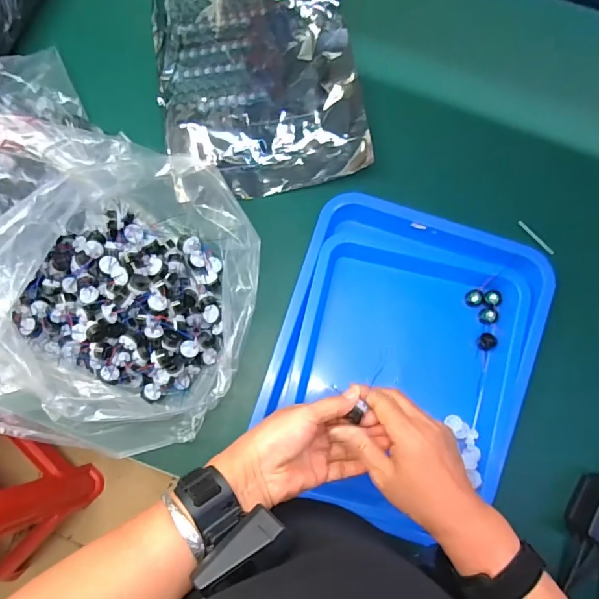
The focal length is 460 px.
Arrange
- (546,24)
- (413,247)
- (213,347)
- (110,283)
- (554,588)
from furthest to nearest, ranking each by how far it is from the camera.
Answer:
(546,24), (413,247), (213,347), (110,283), (554,588)

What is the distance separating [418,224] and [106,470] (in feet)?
3.666

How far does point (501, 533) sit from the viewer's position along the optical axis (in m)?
0.352

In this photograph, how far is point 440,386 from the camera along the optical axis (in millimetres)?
601

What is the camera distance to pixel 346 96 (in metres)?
0.628

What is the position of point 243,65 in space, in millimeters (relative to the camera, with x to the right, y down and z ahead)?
(-76, -296, 638)

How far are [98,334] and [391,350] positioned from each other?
1.208 ft

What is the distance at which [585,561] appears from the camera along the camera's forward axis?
0.550 m

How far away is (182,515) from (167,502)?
17mm

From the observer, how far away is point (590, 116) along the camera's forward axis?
739 mm

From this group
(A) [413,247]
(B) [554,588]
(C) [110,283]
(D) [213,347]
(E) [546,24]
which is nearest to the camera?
(B) [554,588]

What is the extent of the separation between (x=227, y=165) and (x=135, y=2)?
36.2cm

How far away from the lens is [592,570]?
54.6 cm

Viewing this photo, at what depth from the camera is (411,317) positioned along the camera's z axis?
62.3 centimetres

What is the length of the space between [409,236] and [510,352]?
0.621 ft

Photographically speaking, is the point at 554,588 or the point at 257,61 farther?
the point at 257,61

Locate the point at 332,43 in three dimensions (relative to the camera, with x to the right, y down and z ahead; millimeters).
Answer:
(38, -319, 641)

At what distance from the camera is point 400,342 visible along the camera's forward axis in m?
0.621

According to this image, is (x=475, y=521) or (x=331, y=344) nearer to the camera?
(x=475, y=521)

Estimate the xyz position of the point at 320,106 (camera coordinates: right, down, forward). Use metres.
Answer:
(0.023, -0.241, 0.630)

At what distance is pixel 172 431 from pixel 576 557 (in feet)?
1.703

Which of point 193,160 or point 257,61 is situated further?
point 257,61

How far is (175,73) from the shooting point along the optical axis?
627 millimetres
